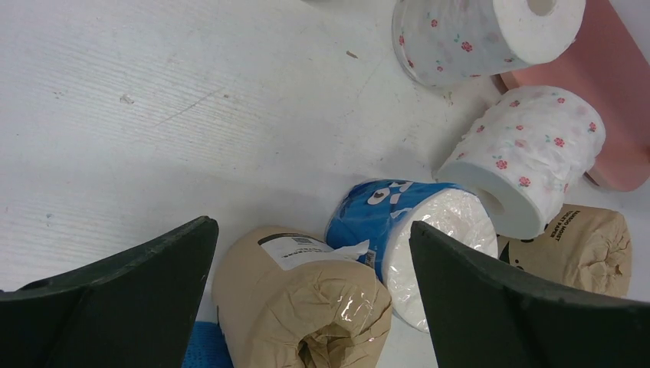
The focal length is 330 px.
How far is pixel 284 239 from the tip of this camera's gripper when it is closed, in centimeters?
11.0

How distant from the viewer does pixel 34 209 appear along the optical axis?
227 mm

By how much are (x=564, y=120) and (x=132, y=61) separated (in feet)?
1.181

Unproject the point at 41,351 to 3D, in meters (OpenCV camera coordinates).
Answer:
(-0.052, 0.030, 0.060)

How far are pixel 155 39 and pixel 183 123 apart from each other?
0.063 meters

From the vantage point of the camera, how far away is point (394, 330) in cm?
36.6

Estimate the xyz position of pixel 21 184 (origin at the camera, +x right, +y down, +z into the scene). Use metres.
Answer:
(-0.205, -0.003, 0.223)

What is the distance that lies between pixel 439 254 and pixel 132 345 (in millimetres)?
95

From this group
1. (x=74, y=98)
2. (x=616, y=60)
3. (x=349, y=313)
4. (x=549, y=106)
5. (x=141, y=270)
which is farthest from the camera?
(x=616, y=60)

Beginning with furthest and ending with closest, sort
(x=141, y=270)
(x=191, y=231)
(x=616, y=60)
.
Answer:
(x=616, y=60) > (x=191, y=231) > (x=141, y=270)

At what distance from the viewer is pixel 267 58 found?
0.919ft

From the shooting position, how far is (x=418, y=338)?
0.382 metres

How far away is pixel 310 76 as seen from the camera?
0.974 feet

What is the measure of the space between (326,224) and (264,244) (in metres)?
0.083

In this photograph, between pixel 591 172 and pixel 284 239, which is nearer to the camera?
pixel 284 239

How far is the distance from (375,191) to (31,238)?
260mm

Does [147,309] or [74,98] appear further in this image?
[74,98]

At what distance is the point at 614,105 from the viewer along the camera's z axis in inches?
17.44

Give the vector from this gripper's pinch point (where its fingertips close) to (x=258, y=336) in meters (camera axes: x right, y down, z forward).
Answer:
(-0.031, 0.067, 0.036)

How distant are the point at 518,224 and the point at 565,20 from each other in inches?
6.90

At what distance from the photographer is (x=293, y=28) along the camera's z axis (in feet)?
0.940

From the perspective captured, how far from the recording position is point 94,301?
7.1 cm

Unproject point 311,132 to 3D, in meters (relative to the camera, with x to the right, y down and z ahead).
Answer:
(-0.011, -0.051, 0.303)

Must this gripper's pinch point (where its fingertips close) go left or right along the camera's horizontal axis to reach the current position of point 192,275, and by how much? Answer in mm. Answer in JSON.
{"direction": "left", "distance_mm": 44}

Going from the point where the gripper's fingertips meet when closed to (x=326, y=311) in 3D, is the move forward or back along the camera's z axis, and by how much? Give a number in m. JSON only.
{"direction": "forward", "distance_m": 0.046}

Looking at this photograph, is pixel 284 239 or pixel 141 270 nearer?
pixel 141 270

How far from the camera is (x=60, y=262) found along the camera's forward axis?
0.776ft
